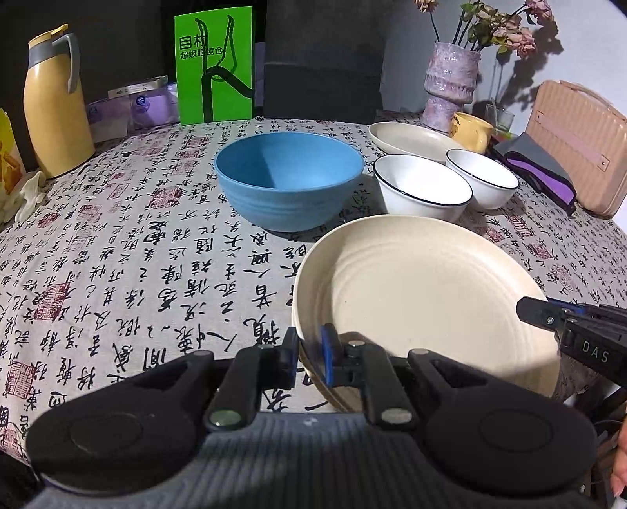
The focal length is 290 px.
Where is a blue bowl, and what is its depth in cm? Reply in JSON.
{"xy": [284, 181], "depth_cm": 35.8}
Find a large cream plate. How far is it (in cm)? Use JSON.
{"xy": [403, 283], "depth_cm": 21.6}
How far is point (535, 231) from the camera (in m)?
0.35
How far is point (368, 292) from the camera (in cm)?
20.8
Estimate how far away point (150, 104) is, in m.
0.55
